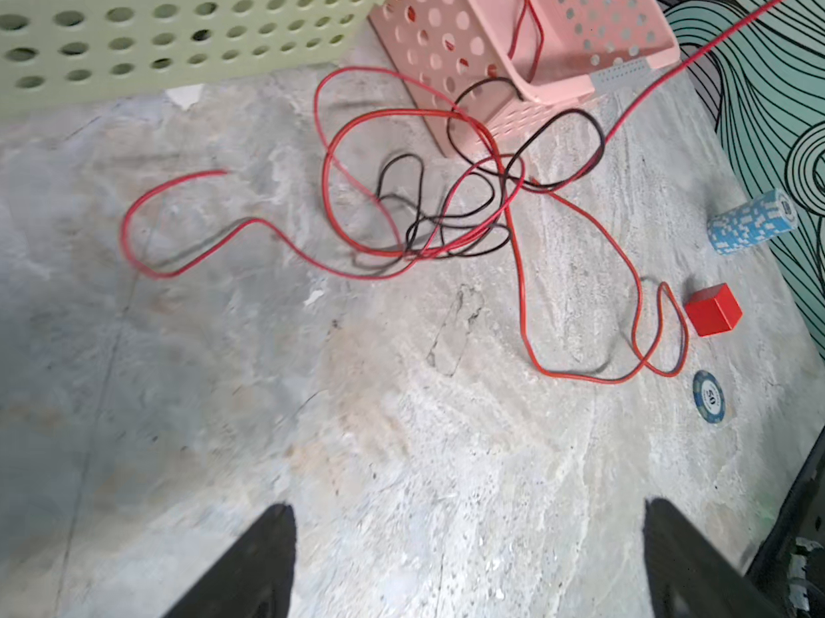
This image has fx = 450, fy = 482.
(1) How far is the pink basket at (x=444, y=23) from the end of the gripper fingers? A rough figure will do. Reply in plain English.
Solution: About 23 centimetres straight-line.
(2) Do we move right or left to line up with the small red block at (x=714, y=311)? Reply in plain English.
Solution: The small red block at (x=714, y=311)? right.
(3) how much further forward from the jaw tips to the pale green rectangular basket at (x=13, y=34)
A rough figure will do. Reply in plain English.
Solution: About 10 centimetres along the axis.
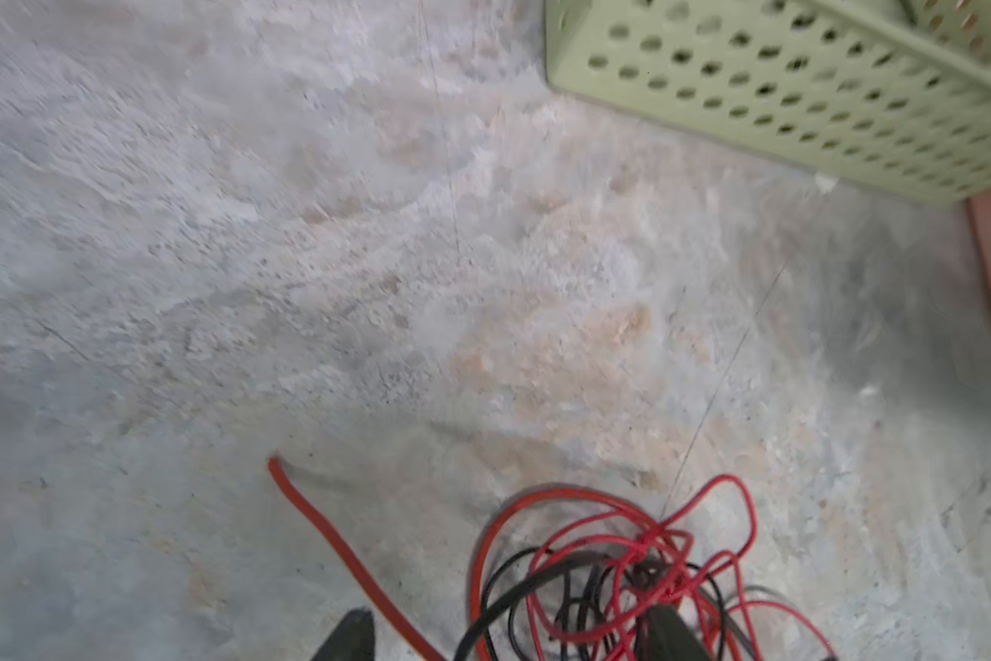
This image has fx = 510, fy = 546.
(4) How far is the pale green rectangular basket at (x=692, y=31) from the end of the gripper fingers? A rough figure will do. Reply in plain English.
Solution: About 20 centimetres straight-line.
